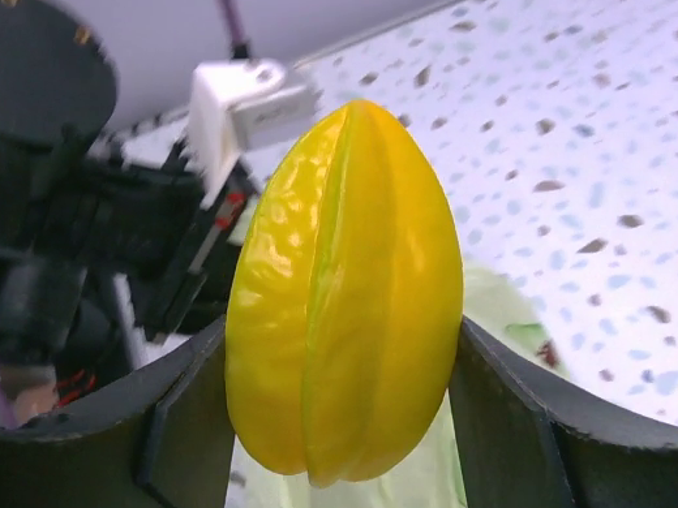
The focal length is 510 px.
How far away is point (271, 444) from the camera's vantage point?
0.376 feet

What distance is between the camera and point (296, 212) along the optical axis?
0.374ft

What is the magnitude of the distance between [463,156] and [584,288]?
176mm

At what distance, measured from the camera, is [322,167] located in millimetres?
115

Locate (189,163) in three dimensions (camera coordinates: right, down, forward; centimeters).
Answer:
(-7.2, -4.4, 25.0)

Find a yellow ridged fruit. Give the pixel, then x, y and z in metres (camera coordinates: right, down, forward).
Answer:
(346, 288), at (0.002, 0.007, 0.107)

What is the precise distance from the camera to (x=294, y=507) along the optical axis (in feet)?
1.22

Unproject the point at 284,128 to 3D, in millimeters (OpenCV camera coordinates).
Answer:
(-25, -57, 236)

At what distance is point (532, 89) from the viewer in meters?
0.55

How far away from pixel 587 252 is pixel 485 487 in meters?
0.41

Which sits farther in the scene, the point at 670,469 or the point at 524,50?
the point at 524,50

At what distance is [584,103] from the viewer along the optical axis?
533 mm

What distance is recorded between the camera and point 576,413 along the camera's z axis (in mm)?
75

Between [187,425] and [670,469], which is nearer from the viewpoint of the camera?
[670,469]

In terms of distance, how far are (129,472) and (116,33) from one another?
1.966ft

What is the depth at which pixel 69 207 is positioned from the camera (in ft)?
0.72

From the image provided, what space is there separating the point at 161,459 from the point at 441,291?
6.9 centimetres

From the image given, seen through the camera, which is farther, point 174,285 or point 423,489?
point 423,489
